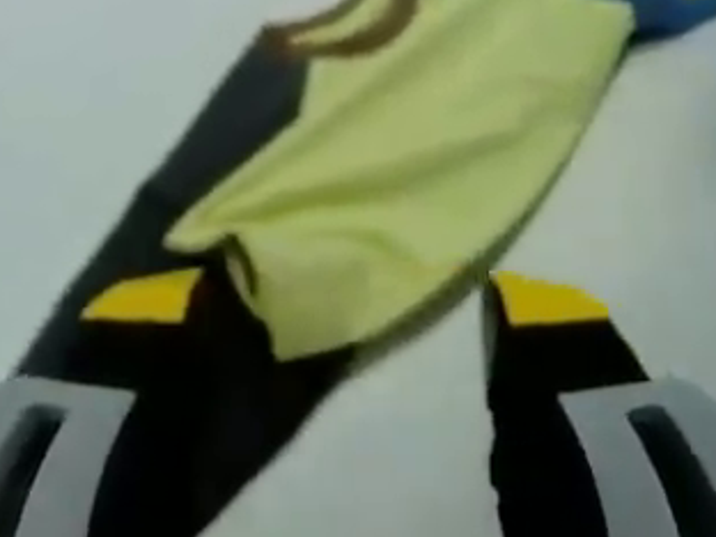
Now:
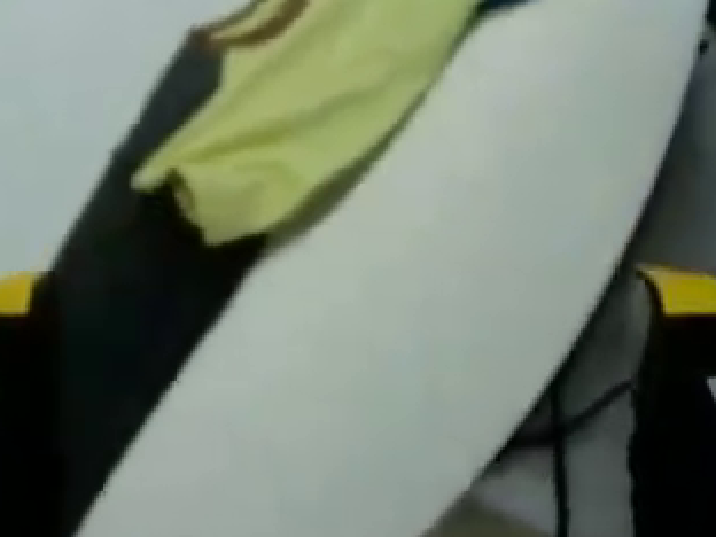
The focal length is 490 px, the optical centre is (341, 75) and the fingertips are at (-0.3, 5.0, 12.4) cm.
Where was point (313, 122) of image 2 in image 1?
[432, 175]
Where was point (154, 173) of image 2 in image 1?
[200, 232]
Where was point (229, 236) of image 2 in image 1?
[311, 347]
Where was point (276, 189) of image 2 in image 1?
[381, 275]
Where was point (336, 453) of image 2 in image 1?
out of view
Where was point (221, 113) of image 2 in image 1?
[301, 148]
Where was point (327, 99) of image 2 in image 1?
[451, 142]
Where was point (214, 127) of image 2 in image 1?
[291, 168]
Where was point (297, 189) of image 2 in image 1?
[412, 277]
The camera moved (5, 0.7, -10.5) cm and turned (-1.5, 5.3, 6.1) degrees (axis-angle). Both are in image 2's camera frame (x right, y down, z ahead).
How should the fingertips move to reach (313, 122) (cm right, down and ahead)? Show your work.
Same point in image 1: (432, 175)
Lens distortion: small
Corrected for the turn = (432, 175) rotated by (1.5, -5.3, -6.1) degrees = (395, 153)
Parallax in x = 395 - 313 = 82 px
Pixels from centre = 395 - 341 = 54 px
Depth = (focal length * move right - pixels from centre * move ahead) / parallax = (490 * 5 - 54 * (-10.5)) / 82 = (2450 - (-567)) / 82 = 3017 / 82 = 36.8 cm
Right of the camera = (x - centre x) * depth / focal length = (313 - 341) * 36.8 / 490 = -2.1 cm
Down from the camera = (y - centre y) * depth / focal length = (122 - 75) * 36.8 / 490 = 3.5 cm
From the fingertips = (right, down, depth) - fingertips = (-2.1, 3.5, 36.8) - (-0.3, 5.0, 12.4) = (-1.8, -1.5, 24.4) cm
Between the fingers? no
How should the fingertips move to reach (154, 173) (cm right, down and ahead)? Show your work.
Same point in image 1: (200, 232)
Lens distortion: small
Corrected for the turn = (200, 232) rotated by (1.5, -5.3, -6.1) degrees = (168, 239)
Parallax in y = 239 - 173 = 66 px
Pixels from centre = 239 - 75 = 164 px
Depth = (focal length * move down - pixels from centre * move ahead) / parallax = (490 * 0.7 - 164 * (-10.5)) / 66 = (343 - (-1722)) / 66 = 2065 / 66 = 31.3 cm
Right of the camera: about -12.7 cm
Down from the camera: about 6.7 cm
From the fingertips = (right, down, depth) - fingertips = (-12.7, 6.7, 31.3) - (-0.3, 5.0, 12.4) = (-12.4, 1.7, 18.9) cm
Between the fingers? no
